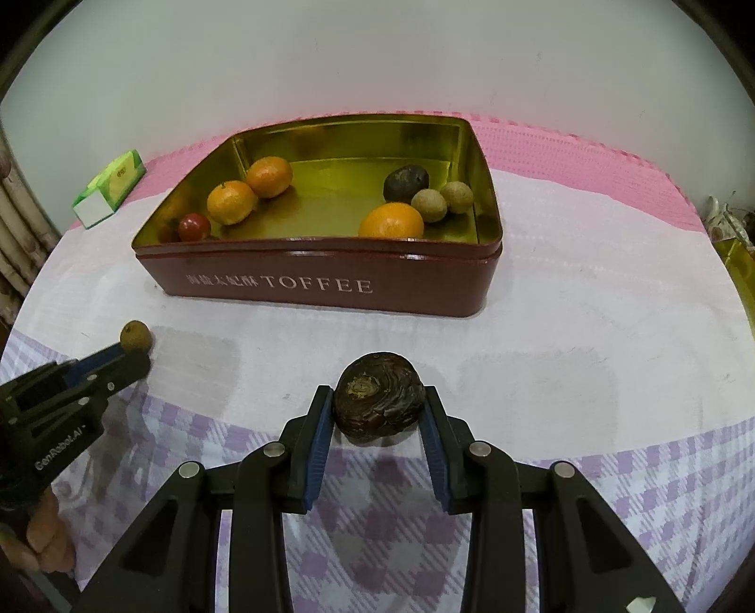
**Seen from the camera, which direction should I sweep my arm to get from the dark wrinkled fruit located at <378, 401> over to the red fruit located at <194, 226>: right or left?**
left

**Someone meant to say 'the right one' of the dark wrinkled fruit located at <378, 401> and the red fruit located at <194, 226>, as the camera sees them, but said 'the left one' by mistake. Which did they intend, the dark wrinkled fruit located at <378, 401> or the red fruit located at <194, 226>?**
the dark wrinkled fruit

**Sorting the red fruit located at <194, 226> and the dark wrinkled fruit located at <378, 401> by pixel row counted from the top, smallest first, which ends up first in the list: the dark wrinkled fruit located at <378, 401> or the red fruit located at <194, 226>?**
the red fruit

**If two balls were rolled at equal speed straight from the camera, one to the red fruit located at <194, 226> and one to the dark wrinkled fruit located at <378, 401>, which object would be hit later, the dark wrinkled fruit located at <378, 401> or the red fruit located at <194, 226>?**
the red fruit

